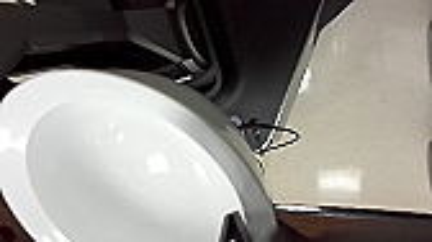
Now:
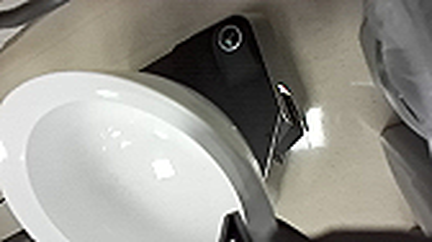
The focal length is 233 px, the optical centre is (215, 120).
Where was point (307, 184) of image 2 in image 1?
[326, 94]
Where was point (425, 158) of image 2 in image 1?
out of view
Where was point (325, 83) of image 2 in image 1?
out of view
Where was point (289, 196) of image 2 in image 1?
[301, 110]
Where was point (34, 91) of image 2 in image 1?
moved
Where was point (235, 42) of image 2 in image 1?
out of view
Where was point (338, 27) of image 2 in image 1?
out of view
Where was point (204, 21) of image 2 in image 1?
out of view
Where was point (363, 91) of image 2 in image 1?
out of view
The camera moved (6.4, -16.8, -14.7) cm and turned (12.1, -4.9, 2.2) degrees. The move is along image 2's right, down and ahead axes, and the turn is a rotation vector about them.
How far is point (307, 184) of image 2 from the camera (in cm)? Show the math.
In image 1: (326, 94)
Lens distortion: small
With the camera's turn undone = (326, 94) rotated by (-12.1, 4.9, -2.2) degrees = (351, 139)
Parallax in y = 139 - 184 = -45 px
Pixels from centre = 139 - 120 = 19 px
Depth = (focal length × move down - pixels from centre × move ahead) / parallax = (233 × (-16.8) - 19 × (-14.7)) / (-45) = (-3914.4 - (-279.3)) / (-45) = -3635.1 / (-45) = 80.8 cm
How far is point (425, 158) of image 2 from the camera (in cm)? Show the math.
In image 1: out of view, so can't triangulate
Depth by eye ≈ 40.1 cm
